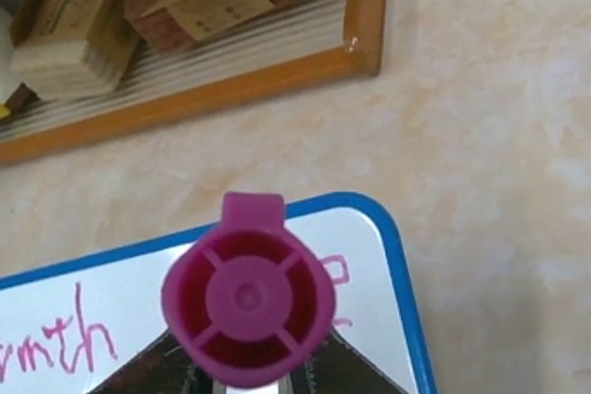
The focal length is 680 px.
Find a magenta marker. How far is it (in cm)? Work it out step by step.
Position in the image: (249, 291)
Endpoints: (190, 353), (301, 242)
Apparent size = √((301 − 190)² + (353 − 242)²) = 157 px
Actual size ≈ 1.7 cm
Distance = focal length × actual size / apparent size = 680 × 1.7 / 157 = 7.4 cm
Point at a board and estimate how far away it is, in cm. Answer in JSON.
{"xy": [14, 365], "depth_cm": 32.4}
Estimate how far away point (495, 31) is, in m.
0.44
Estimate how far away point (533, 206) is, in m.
0.36
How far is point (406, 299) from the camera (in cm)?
24.4
